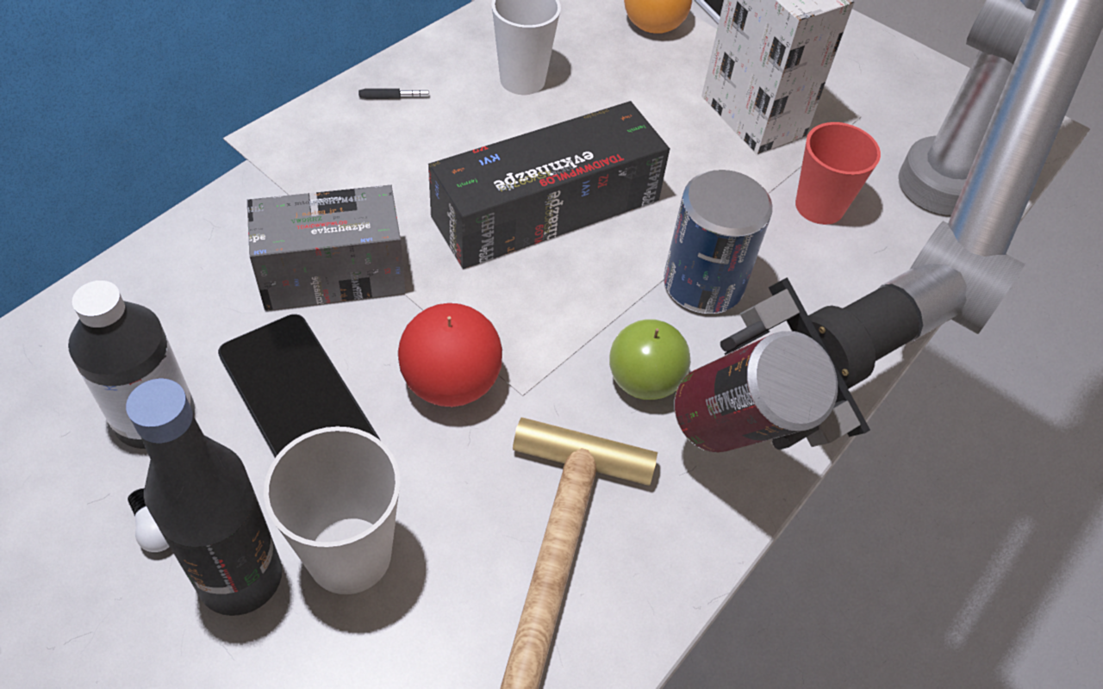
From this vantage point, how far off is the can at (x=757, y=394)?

62.9 cm

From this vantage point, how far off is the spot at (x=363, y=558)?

65.0 cm

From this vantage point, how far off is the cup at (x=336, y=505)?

72.1 cm

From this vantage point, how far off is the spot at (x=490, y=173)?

86.4 cm

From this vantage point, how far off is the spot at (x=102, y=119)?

117.8 cm

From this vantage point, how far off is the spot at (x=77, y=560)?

70.9 cm

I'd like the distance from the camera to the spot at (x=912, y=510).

184.7 cm

